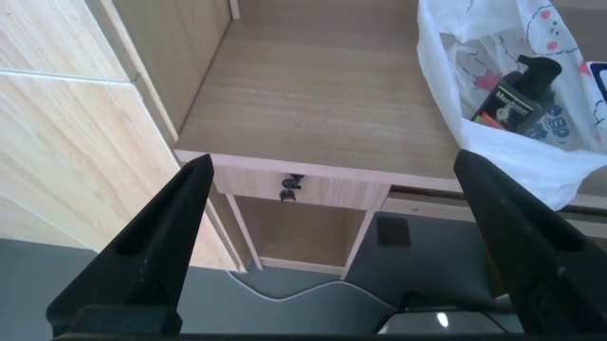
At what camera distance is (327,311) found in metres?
0.976

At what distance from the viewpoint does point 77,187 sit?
1.924ft

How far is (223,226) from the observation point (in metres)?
0.714

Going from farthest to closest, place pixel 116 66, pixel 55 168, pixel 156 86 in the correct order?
pixel 55 168 > pixel 156 86 > pixel 116 66

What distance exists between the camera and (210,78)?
511mm

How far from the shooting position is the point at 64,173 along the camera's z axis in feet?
1.797

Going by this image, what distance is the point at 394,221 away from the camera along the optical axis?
1.150 m

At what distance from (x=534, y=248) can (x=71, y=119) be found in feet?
1.656

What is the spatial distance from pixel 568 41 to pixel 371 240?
0.821m

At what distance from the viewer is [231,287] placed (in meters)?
1.012

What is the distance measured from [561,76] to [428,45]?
17.7 centimetres

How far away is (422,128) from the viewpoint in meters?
0.462

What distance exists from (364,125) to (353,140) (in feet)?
0.116

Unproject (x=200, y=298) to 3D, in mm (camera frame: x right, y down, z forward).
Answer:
(-319, 390, 993)

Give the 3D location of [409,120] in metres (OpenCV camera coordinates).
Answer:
(0.163, -0.084, 0.470)

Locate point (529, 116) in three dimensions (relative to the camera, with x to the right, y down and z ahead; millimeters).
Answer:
(277, -73, 374)

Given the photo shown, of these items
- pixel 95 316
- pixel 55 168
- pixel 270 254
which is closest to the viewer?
pixel 95 316

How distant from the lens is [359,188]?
1.614 ft

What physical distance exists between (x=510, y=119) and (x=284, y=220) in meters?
0.719

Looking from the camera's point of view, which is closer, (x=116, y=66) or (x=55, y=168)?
(x=116, y=66)

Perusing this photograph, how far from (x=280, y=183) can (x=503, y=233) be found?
16.15 inches

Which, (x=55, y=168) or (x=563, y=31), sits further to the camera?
(x=55, y=168)

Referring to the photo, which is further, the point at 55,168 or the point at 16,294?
the point at 16,294
